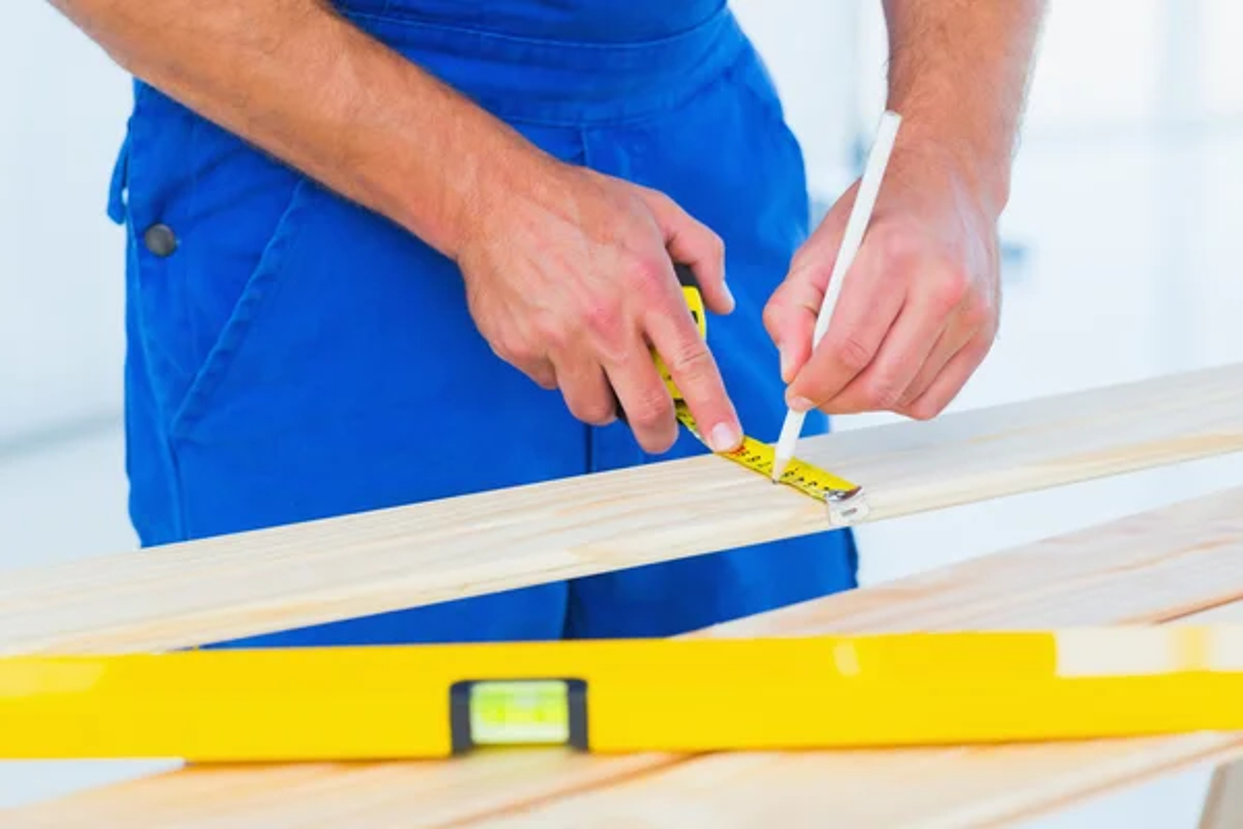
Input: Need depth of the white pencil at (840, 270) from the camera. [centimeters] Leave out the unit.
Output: 100
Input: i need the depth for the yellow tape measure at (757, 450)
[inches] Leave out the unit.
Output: 42
